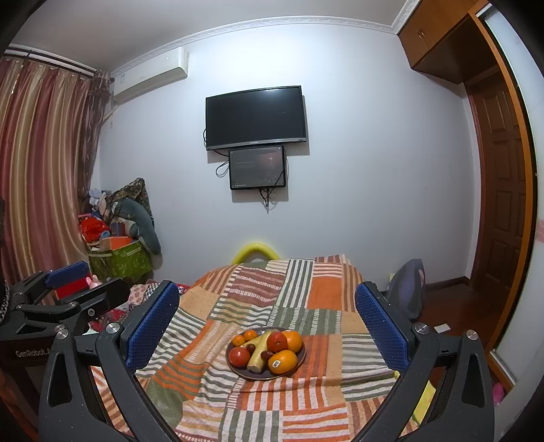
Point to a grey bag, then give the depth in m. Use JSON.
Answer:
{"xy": [408, 286], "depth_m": 1.207}

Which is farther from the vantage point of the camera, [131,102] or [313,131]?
[131,102]

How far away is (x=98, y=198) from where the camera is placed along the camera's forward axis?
1486mm

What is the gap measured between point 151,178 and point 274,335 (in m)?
1.68

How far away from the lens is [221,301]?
0.67m

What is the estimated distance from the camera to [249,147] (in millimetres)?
1388

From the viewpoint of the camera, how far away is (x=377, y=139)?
4.300 ft

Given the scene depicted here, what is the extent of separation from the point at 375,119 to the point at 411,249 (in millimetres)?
1072

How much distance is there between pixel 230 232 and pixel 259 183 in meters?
0.44

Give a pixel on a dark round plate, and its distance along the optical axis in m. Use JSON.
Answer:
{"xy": [250, 376], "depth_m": 0.365}

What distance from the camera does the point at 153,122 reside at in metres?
1.51

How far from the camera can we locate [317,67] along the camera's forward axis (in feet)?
4.13

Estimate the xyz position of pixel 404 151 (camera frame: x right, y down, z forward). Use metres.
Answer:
(1.072, -0.572, 1.292)

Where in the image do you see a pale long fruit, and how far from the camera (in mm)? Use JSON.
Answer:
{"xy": [256, 357], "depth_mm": 396}

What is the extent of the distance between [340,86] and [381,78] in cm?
39.5

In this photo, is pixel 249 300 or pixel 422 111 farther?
pixel 422 111

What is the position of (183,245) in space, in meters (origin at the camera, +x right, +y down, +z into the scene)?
(-0.689, 0.168, 1.660)

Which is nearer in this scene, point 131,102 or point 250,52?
point 250,52

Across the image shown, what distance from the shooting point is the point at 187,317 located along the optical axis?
22.78 inches

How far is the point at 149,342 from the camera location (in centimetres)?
7.9
